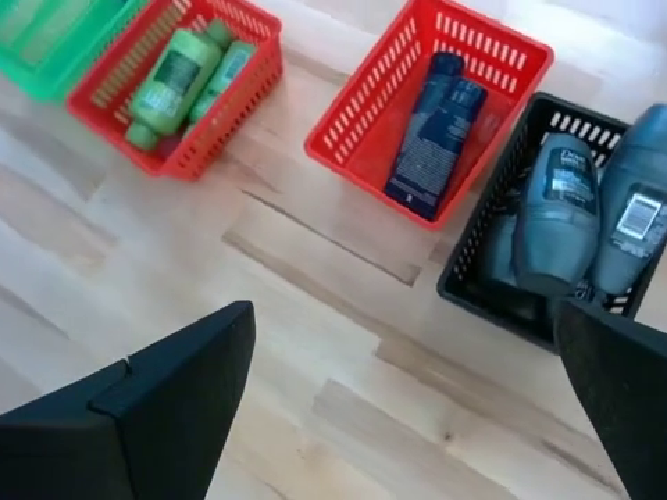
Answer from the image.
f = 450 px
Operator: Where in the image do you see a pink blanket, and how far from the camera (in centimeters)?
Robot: can't see any pink blanket
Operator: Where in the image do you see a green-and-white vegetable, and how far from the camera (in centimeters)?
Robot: not in view
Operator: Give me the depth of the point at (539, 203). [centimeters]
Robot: 24.3
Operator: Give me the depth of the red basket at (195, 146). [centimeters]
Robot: 35.6
